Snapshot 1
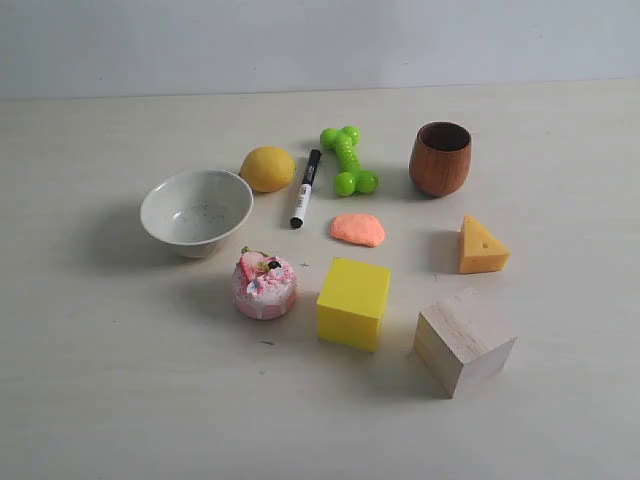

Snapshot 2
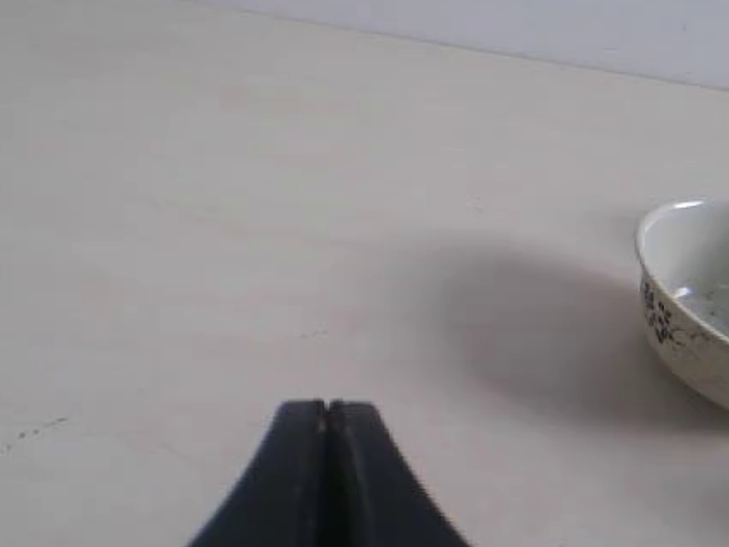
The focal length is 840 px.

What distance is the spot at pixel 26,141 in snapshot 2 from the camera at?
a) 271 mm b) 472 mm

b

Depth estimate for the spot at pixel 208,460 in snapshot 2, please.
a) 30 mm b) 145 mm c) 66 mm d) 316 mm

d

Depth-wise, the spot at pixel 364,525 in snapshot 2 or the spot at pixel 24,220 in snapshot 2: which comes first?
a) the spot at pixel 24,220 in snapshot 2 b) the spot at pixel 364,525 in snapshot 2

b

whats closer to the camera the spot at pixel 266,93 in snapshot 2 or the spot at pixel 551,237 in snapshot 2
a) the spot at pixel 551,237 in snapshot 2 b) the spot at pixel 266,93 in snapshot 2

a

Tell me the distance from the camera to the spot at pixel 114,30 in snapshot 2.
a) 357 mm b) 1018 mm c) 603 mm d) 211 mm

c

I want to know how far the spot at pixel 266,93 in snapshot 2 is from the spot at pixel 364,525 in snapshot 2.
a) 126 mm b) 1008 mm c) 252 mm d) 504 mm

d

